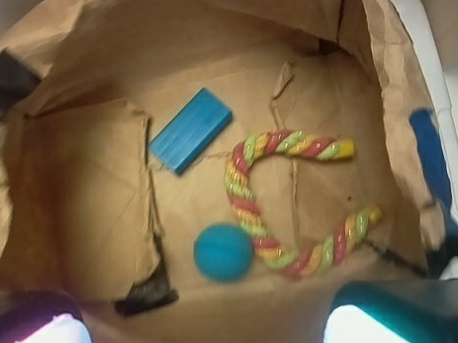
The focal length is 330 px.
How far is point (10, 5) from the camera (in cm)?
19.5
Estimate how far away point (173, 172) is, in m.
0.250
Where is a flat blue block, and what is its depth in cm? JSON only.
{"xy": [190, 131], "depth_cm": 23.8}
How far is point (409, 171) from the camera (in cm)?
13.5
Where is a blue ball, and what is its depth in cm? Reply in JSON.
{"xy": [224, 252], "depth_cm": 21.3}
